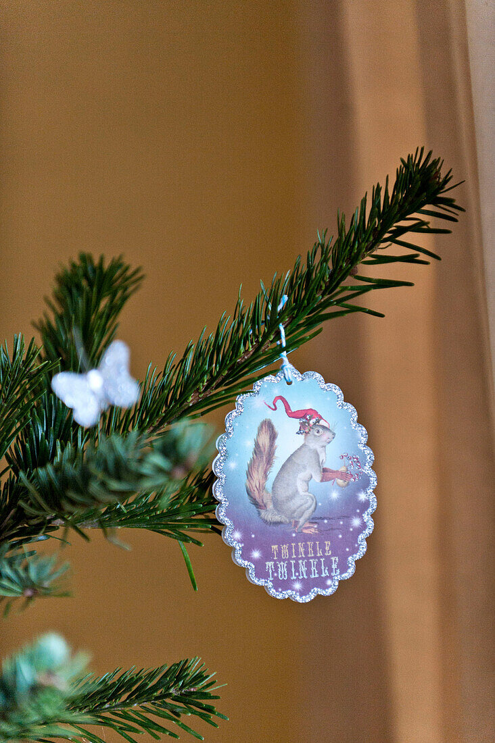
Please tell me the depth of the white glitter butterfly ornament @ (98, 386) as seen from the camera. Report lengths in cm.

Roughly 27.2cm.

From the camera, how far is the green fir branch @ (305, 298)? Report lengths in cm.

I'd say 33.6cm.

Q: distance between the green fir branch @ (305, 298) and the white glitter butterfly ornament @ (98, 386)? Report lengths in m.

Best guess: 0.107m.

